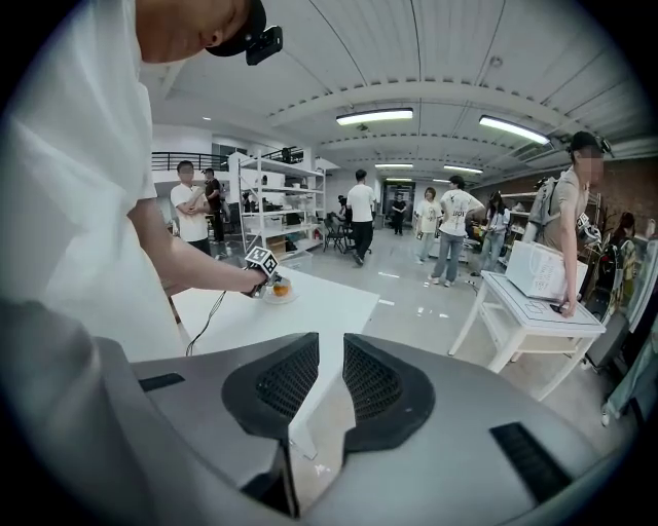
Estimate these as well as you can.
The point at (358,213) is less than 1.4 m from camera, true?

nope

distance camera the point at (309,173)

3.59 m

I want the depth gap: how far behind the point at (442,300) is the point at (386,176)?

4.07 m

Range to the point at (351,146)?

4.22 m

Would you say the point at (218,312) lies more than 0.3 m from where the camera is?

yep

